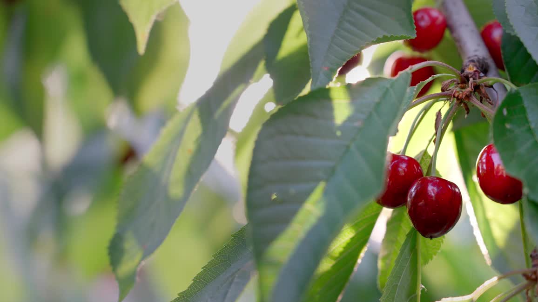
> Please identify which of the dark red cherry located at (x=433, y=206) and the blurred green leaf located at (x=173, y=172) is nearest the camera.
It's the dark red cherry.
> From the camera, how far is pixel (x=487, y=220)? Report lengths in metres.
That's 0.357 m.
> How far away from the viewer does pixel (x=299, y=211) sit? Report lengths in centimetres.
Close to 22.9 cm.
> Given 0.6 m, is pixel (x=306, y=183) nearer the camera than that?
yes
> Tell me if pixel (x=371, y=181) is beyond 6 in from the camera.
yes
